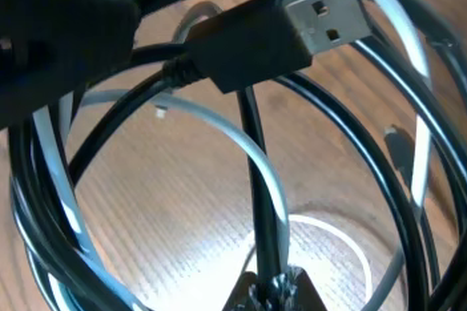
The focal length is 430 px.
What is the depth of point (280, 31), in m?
0.078
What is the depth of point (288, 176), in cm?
27.0
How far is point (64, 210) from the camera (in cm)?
9.7
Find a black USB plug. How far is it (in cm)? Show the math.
Position in the image: (288, 23)
Endpoints: (198, 68), (358, 0)
Span in pixels = sqrt((358 - 198)^2 + (68 - 0)^2) = 174 px
Actual span ≈ 3.3 cm
Distance = focal length * actual span / span in pixels = 430 * 3.3 / 174 = 8.2 cm
